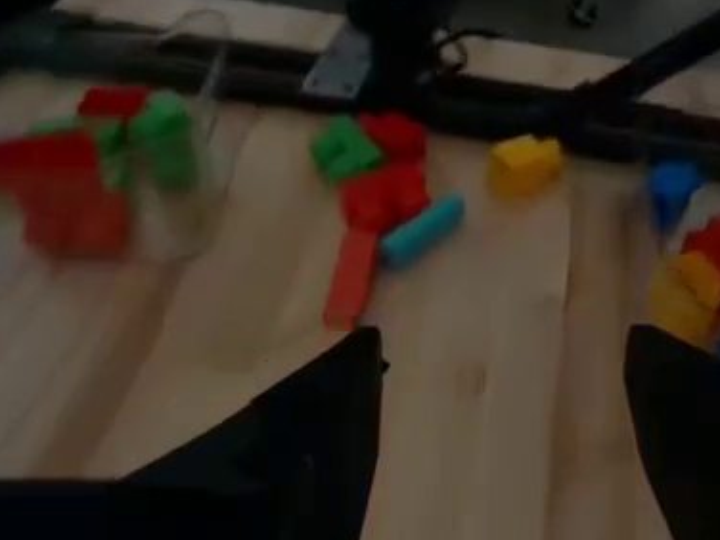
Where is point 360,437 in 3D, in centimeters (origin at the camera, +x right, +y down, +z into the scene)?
(0.0, 2.4, 9.1)

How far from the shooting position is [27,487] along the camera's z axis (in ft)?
0.130

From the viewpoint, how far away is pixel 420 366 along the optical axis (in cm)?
39.0

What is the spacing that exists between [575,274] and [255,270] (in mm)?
229

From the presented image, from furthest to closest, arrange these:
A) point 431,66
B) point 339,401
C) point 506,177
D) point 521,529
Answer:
point 431,66, point 506,177, point 521,529, point 339,401

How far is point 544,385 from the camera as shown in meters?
0.377

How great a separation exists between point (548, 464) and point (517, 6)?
2.541m

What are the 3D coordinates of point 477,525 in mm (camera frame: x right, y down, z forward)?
(62, 134, 323)

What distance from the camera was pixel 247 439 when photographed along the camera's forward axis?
6.9 centimetres

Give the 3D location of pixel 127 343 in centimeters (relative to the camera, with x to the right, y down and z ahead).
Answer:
(-14.1, 4.5, 41.1)

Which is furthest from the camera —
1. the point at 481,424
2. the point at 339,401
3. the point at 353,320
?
the point at 353,320

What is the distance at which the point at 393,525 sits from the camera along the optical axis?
32.6 cm

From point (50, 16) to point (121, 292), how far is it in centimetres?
37.6

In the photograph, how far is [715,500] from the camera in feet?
0.236

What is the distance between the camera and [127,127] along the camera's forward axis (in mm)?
502

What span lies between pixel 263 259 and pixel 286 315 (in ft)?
0.178

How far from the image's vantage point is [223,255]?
1.507 feet

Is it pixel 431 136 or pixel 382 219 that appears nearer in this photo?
pixel 382 219

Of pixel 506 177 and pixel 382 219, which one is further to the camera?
pixel 506 177

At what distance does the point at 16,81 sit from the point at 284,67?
0.241m

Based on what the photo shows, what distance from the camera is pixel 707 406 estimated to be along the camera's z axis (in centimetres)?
7.3

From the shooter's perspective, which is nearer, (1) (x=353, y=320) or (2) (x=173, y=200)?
(1) (x=353, y=320)

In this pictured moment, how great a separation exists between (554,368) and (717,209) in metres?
0.228
